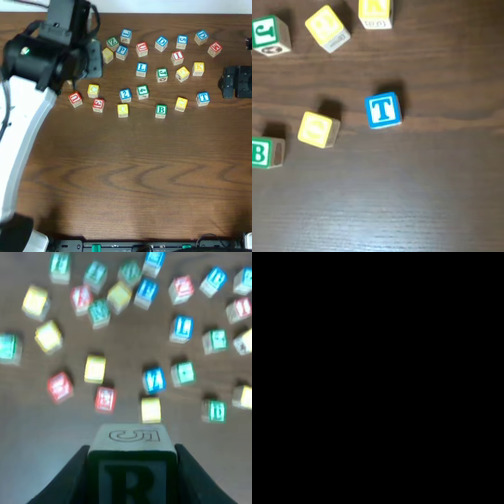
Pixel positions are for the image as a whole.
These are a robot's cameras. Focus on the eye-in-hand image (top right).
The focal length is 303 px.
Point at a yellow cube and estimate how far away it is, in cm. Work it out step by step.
Pixel: (317, 127)
Edge pixels: (300, 125), (336, 136)
Span in pixels = sqrt((336 - 300)^2 + (136 - 125)^2) = 38 px
True span: about 3.7 cm
Distance from the camera = focal length * true span / span in pixels = 303 * 3.7 / 38 = 29.5 cm
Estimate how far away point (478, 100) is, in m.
0.306
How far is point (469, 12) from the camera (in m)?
0.306
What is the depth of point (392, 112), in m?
0.287
